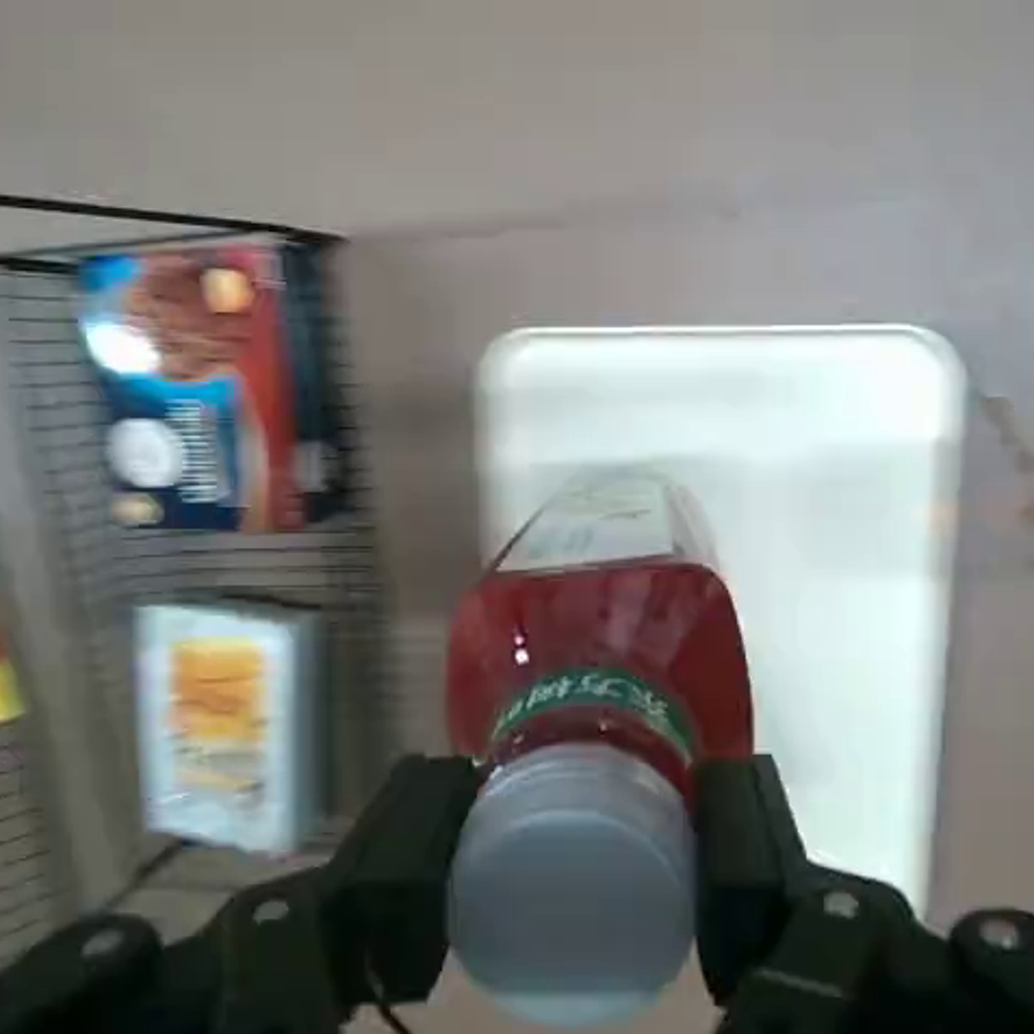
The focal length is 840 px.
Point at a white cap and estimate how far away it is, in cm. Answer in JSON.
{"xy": [573, 872], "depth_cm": 11.3}
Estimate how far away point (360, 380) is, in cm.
50.9
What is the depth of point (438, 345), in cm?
49.7
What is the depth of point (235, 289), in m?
0.446
